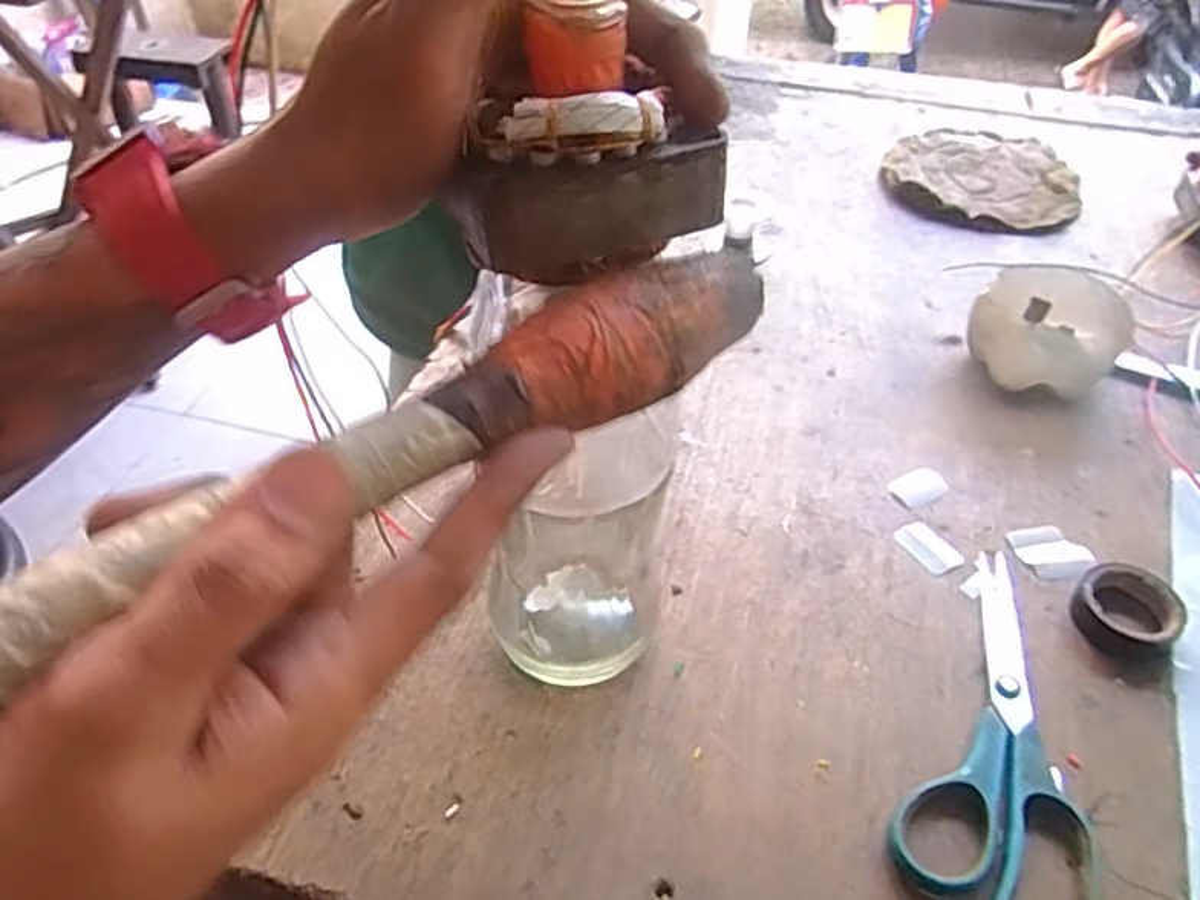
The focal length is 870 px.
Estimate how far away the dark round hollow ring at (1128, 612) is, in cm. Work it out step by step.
Opposite edges: (1070, 613), (1187, 613)
Actual span ~ 5.9 cm
Apparent span = 1187 - 1070 = 117 px
Distance = focal length * actual span / apparent span = 870 * 5.9 / 117 = 43.9 cm
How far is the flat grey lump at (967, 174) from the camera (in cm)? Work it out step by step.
Opposite edges: (878, 166), (1080, 194)
Actual span ~ 18.9 cm
Apparent span = sqrt((1080 - 878)**2 + (194 - 166)**2) = 204 px
Distance = focal length * actual span / apparent span = 870 * 18.9 / 204 = 80.6 cm
